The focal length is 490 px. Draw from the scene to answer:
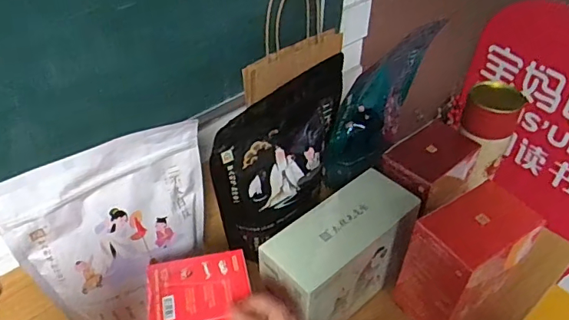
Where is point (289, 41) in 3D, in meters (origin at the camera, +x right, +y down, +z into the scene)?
(0.009, -0.205, 0.858)

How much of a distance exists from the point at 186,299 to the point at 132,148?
0.570ft

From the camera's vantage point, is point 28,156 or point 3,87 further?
point 28,156

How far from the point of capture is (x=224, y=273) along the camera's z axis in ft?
1.781

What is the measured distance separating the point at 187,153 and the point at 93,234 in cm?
14.1

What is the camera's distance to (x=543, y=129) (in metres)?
1.406

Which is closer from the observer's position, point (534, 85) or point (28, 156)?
point (28, 156)

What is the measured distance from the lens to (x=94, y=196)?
0.539 meters

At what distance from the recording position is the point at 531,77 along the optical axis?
1.398 m

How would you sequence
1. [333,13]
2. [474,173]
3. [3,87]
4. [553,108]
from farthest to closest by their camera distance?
1. [553,108]
2. [333,13]
3. [474,173]
4. [3,87]

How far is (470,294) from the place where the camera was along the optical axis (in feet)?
1.956

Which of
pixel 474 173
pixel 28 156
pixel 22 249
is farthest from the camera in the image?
pixel 474 173

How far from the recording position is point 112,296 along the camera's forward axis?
59.9 cm

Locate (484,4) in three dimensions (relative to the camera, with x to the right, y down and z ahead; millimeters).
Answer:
(509, -396, 1269)

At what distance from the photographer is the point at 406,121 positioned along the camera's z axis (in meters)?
1.598

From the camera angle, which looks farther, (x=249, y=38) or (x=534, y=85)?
(x=534, y=85)

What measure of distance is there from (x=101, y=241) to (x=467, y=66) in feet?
4.083

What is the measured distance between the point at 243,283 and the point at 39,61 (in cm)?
35.5

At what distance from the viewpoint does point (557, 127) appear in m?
1.372

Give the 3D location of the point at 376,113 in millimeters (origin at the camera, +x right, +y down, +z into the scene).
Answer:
(146, -73, 785)

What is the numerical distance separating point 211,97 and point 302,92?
229 mm

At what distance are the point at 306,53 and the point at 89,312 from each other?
0.542 meters

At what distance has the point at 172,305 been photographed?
51.1 centimetres
